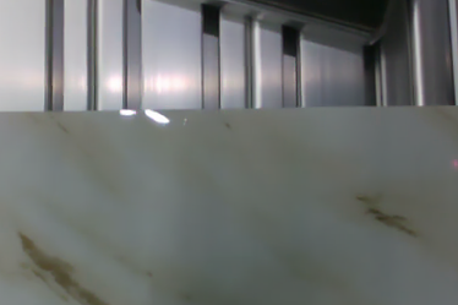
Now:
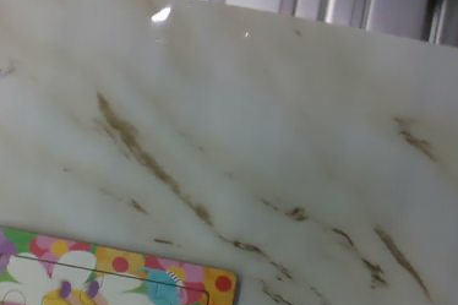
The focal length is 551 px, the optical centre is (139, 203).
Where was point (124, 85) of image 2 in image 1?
[47, 218]
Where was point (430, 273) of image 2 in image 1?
out of view
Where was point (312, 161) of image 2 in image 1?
[276, 263]
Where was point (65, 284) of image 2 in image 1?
out of view
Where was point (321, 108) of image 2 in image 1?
[272, 202]
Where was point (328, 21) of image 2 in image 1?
[259, 105]
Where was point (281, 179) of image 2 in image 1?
[245, 291]
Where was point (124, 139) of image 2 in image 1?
[58, 279]
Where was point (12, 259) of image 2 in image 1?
out of view
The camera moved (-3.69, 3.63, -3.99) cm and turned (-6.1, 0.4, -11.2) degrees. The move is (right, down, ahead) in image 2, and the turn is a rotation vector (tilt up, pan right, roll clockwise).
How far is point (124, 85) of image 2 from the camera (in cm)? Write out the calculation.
Match in image 1: (47, 218)
Lens distortion: small
With the camera's turn undone = (47, 218) rotated by (6.1, -0.4, 11.2) degrees = (47, 141)
Parallax in x = 47 − 124 = -77 px
Pixels from centre = 47 − 139 = -92 px
Depth = (focal length × move right − pixels from centre × move ahead) ÷ parallax = (551 × (-3.69) − (-92) × (-3.99)) ÷ (-77) = (-2033.19 − 367.08) ÷ (-77) = -2400.27 ÷ (-77) = 31.2 cm
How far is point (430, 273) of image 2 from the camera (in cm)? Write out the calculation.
Match in image 1: out of view, so can't triangulate
Depth ≈ 31.1 cm
